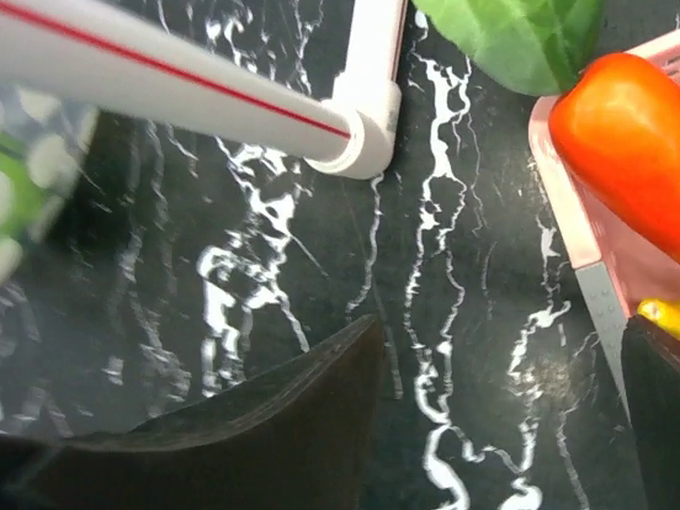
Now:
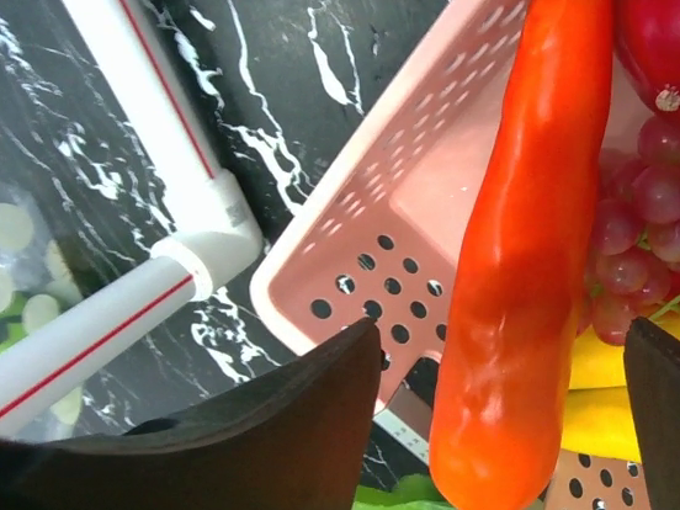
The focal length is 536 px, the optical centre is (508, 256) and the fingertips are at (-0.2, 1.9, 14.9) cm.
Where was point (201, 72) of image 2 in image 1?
[420, 9]
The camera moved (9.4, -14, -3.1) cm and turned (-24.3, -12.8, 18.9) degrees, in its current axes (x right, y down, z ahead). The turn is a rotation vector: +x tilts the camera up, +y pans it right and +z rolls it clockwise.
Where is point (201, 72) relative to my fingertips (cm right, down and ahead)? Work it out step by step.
Same point in image 1: (420, 9)
Lens distortion: small
Corrected for the turn = (420, 9) rotated by (24.3, 12.8, -18.9) degrees = (387, -296)
Disparity in y = -296 - 72 = -368 px
Pixels from centre = -296 - 256 = -552 px
Depth = (focal length * move down - pixels from centre * move ahead) / disparity = (536 * (-14) - (-552) * (-3.1)) / (-368) = (-7504 - 1711.2) / (-368) = -9215.2 / (-368) = 25.0 cm
Right of the camera: about -14.5 cm
Down from the camera: about -8.7 cm
From the fingertips = (right, down, depth) - fingertips = (-14.5, -8.7, 25.0) - (-0.2, 1.9, 14.9) = (-14.3, -10.6, 10.1) cm
If I closed now, would that point be between the fingertips? no
